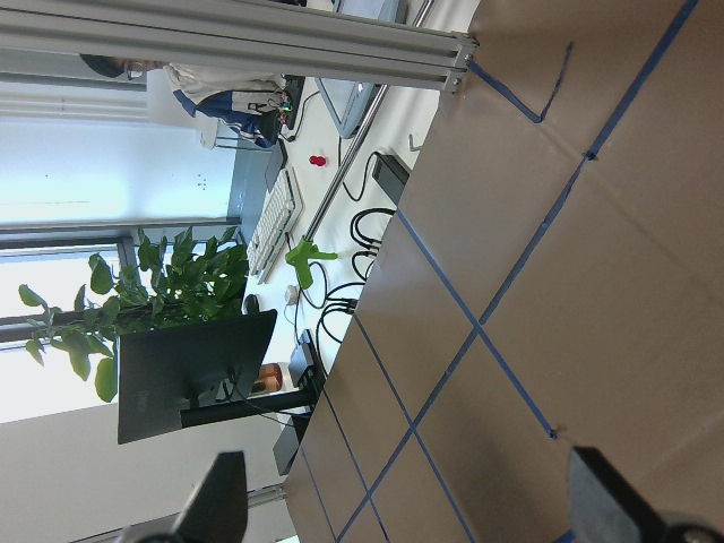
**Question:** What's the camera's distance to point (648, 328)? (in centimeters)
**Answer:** It's about 46.4 centimeters away.

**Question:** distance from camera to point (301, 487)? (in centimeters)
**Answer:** Approximately 128.8 centimeters.

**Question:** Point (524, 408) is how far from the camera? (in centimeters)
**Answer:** Point (524, 408) sits about 60.5 centimeters away.

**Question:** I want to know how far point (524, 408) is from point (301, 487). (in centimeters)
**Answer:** Roughly 84.7 centimeters in a straight line.

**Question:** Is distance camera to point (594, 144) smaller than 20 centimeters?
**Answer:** no

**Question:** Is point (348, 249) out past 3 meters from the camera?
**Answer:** no

